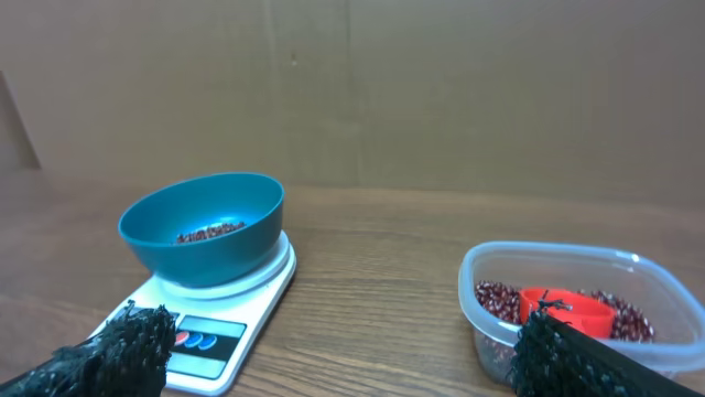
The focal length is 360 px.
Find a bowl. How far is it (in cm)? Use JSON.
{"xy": [234, 197], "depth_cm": 45.7}
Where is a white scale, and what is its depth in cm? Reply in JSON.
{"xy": [221, 313], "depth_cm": 34.2}
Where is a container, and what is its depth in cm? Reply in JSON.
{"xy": [522, 264], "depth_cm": 32.6}
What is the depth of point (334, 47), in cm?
56.5
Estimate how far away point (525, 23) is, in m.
0.482
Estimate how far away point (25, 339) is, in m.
0.358
